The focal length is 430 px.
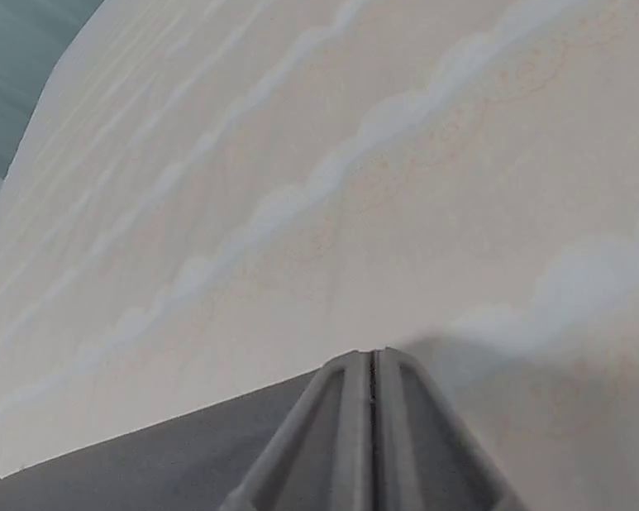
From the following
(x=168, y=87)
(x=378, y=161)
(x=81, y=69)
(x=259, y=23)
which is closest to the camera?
(x=378, y=161)

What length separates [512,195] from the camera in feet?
0.333

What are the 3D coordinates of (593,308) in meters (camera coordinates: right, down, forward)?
(0.057, 0.014, 0.083)

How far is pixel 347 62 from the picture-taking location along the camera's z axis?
0.161 metres

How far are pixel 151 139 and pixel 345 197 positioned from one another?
19.7 centimetres

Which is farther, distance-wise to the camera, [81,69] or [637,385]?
[81,69]

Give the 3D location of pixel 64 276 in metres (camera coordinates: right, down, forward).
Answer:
(-0.196, 0.024, 0.315)

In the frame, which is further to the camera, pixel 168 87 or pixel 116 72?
pixel 116 72

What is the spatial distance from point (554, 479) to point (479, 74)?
0.355ft

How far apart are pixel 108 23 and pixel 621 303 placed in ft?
3.051

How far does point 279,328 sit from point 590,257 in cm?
9.5

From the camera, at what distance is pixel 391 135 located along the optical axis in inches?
5.28

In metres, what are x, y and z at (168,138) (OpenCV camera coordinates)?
(-0.097, -0.070, 0.259)

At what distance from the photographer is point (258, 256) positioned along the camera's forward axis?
16.2 centimetres

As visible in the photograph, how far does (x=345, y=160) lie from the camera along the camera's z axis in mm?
146

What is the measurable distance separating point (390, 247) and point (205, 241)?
0.097m

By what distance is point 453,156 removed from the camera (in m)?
0.116

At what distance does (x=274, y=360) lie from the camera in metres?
0.141

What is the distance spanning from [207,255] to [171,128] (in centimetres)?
12.0

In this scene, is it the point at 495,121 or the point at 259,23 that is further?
the point at 259,23

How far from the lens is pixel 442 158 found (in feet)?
0.389

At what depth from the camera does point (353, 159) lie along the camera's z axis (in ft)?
0.469

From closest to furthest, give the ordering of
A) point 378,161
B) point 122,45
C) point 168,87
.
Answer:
point 378,161 → point 168,87 → point 122,45
